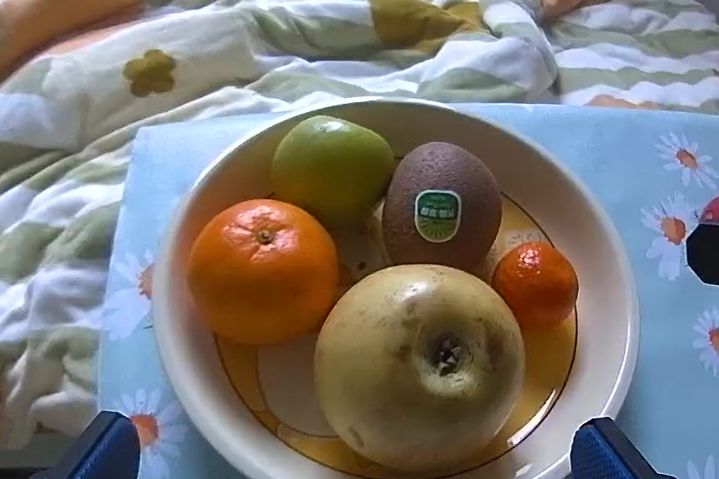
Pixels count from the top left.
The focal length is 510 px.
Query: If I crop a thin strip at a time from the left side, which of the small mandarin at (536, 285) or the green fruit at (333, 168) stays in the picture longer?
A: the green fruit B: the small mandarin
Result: B
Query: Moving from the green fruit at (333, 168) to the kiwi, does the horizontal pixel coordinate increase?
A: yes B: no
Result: A
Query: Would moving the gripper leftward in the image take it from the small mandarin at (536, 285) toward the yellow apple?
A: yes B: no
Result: A
